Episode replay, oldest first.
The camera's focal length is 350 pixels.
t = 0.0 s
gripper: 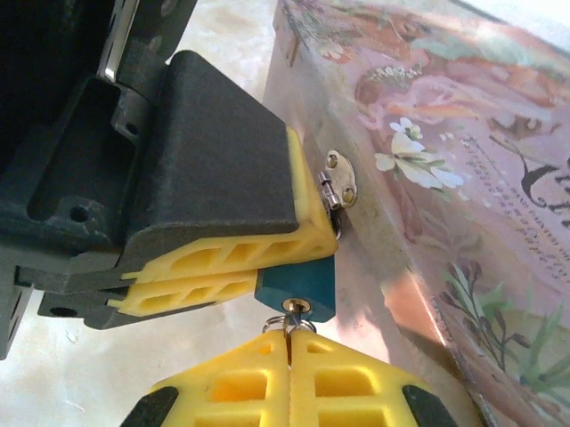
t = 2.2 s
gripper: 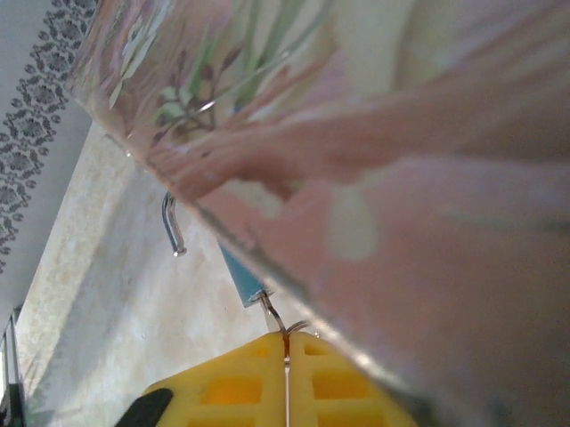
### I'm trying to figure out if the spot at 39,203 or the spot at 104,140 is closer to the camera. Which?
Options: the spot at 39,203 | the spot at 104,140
the spot at 104,140

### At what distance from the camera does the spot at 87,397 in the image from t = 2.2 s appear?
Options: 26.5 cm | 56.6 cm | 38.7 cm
26.5 cm

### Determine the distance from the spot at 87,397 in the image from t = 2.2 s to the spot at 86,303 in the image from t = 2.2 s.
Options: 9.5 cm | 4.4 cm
9.5 cm

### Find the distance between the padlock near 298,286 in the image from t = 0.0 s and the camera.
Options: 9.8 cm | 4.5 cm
9.8 cm

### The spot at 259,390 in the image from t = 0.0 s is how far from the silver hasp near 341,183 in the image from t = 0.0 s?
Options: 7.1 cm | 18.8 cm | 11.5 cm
7.1 cm

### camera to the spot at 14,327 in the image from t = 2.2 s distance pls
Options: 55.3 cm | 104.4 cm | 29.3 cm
55.3 cm

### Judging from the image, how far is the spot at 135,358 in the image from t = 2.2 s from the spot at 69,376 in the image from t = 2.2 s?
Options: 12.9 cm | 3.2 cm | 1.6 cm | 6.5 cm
12.9 cm

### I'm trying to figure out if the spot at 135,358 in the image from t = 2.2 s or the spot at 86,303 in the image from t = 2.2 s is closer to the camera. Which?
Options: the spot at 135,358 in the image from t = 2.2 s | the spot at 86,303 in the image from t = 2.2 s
the spot at 135,358 in the image from t = 2.2 s

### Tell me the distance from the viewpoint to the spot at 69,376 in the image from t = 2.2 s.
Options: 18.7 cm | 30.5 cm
30.5 cm

